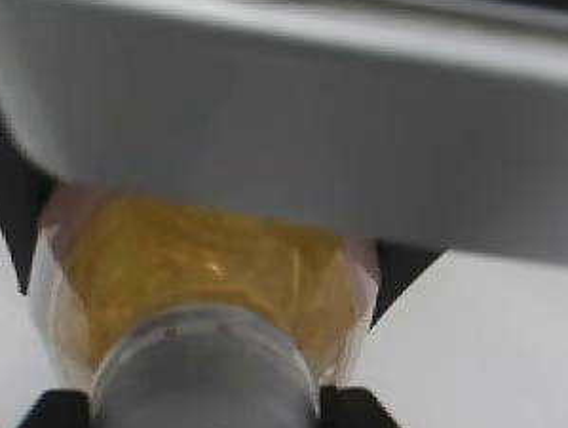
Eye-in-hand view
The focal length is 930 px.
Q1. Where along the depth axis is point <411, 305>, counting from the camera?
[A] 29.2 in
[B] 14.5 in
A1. B

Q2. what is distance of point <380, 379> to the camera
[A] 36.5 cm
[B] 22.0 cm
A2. A

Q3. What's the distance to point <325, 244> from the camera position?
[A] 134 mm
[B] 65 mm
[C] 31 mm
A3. A

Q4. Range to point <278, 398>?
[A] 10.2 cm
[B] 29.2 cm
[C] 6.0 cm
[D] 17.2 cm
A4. A

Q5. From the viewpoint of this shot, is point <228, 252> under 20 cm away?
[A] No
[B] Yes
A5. B

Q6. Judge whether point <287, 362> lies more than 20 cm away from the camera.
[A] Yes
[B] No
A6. B

